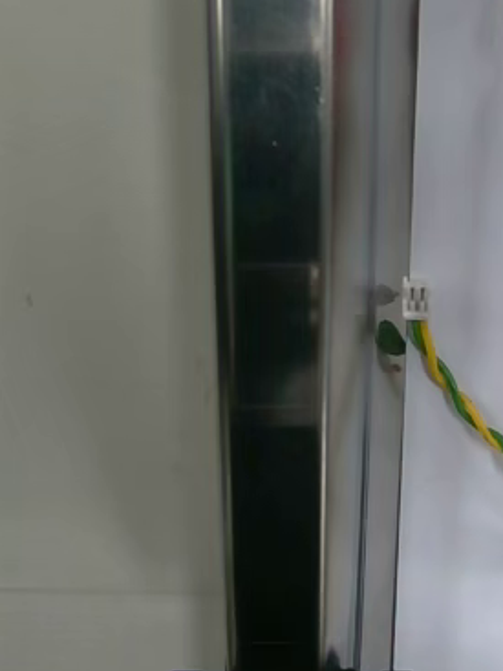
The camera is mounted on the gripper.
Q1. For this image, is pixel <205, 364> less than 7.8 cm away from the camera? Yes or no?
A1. no

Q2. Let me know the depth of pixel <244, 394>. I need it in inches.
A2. It's 2.9 in away.

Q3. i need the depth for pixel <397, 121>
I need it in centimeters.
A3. 8.8 cm or so.

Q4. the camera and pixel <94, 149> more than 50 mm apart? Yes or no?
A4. yes

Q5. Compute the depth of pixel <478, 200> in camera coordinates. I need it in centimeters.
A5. 9.2 cm, roughly.

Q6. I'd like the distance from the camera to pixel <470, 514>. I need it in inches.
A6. It's roughly 4.2 in from the lens.

